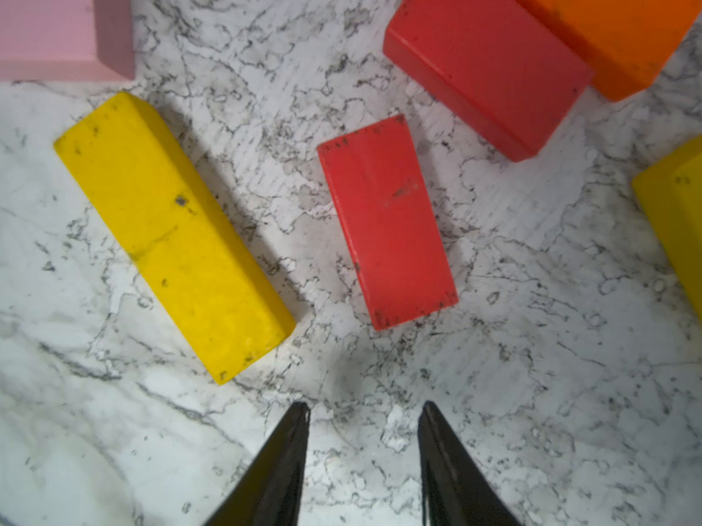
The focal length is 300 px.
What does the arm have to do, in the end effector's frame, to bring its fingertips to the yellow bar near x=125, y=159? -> left by 7.7 cm, then up by 7.2 cm, then forward by 3.3 cm
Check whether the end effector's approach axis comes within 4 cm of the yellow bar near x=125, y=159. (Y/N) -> N
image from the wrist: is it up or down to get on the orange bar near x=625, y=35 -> up
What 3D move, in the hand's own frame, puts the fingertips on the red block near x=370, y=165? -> right by 0.1 cm, then up by 7.0 cm, then forward by 3.4 cm
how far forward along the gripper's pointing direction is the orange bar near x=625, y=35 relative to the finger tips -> 4.8 cm
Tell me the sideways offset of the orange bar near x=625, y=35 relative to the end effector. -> right by 8.0 cm
